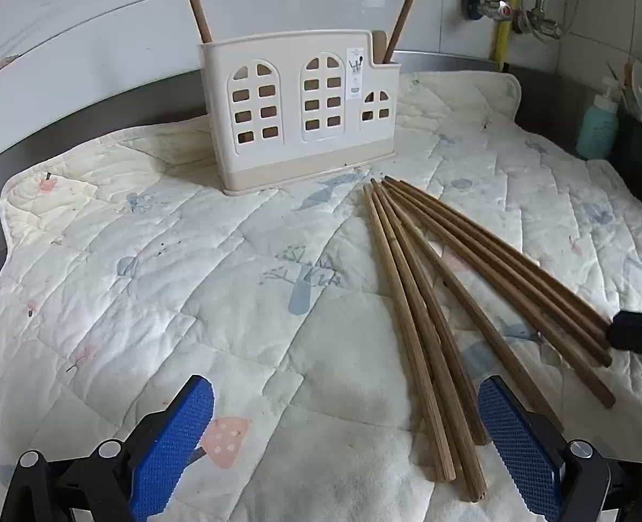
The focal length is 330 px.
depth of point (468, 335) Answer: 16.5 centimeters
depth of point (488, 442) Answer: 11.8 centimeters
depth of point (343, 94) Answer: 27.6 centimeters
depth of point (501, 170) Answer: 32.7 centimeters
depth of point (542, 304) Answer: 17.2 centimeters
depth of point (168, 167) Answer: 34.3 centimeters
